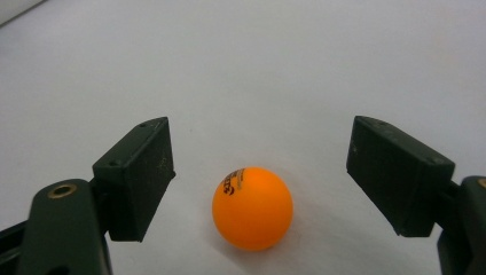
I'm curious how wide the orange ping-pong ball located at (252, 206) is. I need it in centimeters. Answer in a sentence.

A grasp on the orange ping-pong ball located at (252, 206) requires a jaw opening of about 3.9 cm.

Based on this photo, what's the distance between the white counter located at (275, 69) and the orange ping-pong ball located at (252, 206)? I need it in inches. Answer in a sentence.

From the white counter located at (275, 69) to the orange ping-pong ball located at (252, 206) it is 5.2 in.

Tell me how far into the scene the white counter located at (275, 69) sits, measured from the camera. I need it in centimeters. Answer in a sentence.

Looking through the camera, the white counter located at (275, 69) is about 20.8 cm away.

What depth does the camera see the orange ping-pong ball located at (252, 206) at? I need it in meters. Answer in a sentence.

The range from the camera to the orange ping-pong ball located at (252, 206) is 0.113 m.

